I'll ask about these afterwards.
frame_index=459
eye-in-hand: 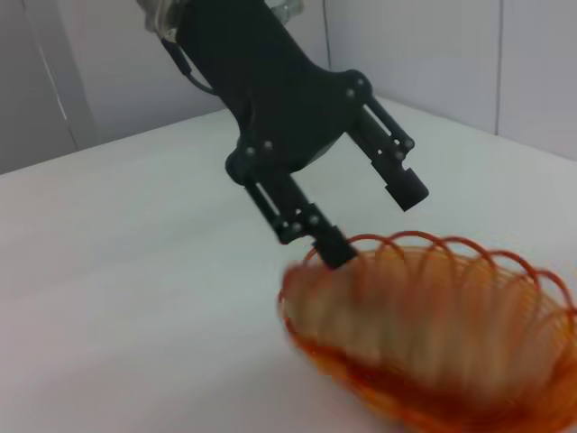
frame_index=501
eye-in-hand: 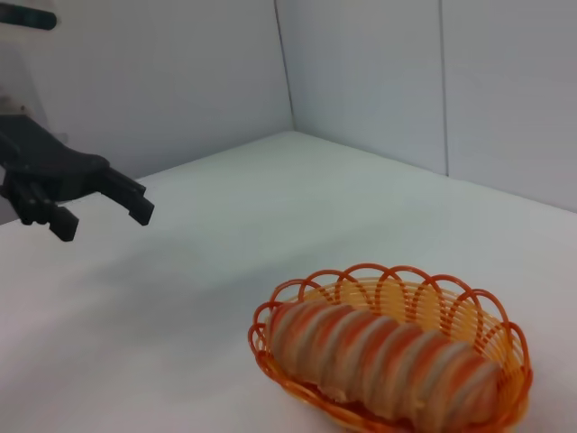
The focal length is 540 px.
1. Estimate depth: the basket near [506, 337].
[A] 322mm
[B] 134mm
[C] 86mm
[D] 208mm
[A] 322mm
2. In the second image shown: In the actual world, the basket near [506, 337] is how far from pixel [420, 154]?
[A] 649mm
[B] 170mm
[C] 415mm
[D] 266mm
[C] 415mm
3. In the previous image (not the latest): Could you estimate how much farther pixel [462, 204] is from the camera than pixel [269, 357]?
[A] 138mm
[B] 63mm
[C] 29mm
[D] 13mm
[A] 138mm
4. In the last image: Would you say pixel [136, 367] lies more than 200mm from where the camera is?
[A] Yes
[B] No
[A] Yes
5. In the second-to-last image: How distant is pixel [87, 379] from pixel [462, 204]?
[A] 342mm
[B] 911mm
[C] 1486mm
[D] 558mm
[A] 342mm
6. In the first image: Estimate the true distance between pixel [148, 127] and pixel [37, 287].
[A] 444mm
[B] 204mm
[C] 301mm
[A] 444mm
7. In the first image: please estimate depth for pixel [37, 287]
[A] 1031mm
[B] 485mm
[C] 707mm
[B] 485mm
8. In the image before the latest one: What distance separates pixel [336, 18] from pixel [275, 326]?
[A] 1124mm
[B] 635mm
[B] 635mm
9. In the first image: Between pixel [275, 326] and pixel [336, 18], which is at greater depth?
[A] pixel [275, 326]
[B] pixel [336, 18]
[B] pixel [336, 18]
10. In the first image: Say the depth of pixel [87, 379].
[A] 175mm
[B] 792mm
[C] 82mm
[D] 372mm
[D] 372mm
